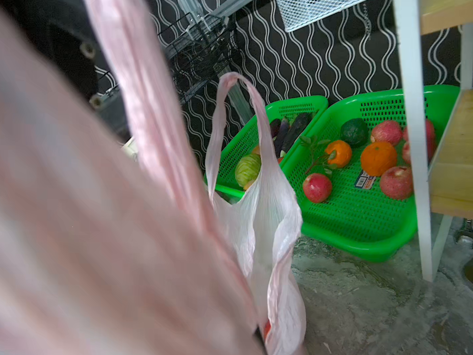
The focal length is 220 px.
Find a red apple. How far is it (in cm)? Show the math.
Location: (316, 185)
Edges: (306, 177), (327, 197)
Size in the image = sqrt((327 - 306)^2 + (197 - 177)^2) = 29 px
True size ≈ 5.9 cm
Distance from the camera = focal length * true size / size in the image = 220 * 5.9 / 29 = 44.8 cm
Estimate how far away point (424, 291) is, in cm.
32.0
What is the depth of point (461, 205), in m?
0.219
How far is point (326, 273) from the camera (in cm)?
40.6
